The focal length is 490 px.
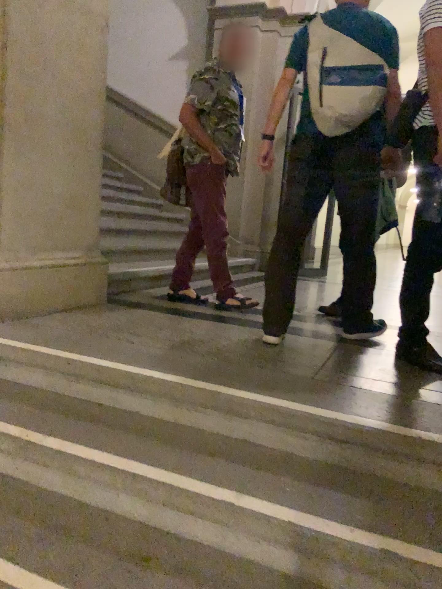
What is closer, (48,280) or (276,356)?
(276,356)

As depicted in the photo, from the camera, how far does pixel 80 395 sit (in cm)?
178

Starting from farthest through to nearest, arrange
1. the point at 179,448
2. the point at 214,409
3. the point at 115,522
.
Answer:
1. the point at 214,409
2. the point at 179,448
3. the point at 115,522

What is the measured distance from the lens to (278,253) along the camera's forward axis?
2.33 metres

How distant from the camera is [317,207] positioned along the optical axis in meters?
2.35

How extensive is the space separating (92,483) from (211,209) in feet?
6.53

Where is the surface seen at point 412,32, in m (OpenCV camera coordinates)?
(0.87, -1.16, 2.22)

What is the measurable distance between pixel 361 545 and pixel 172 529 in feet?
1.62

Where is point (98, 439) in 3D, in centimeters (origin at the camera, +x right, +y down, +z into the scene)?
(-37, 46, 148)

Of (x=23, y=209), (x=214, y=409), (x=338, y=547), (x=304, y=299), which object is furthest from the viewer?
(x=304, y=299)

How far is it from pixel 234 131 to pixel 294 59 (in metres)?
0.84

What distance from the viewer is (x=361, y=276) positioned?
2.45 m

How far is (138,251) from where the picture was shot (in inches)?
163

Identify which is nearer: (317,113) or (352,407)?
(352,407)

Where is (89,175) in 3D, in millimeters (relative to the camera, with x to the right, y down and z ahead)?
(-732, -636, 2764)

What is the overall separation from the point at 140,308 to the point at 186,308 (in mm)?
287

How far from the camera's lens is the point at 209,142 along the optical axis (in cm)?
300

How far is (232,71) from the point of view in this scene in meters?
2.98

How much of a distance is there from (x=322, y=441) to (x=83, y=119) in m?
2.06

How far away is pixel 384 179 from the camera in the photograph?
7.53 ft

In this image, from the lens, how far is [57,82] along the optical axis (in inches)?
95.0

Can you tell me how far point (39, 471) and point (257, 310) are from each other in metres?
1.72

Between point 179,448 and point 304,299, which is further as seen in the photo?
point 304,299
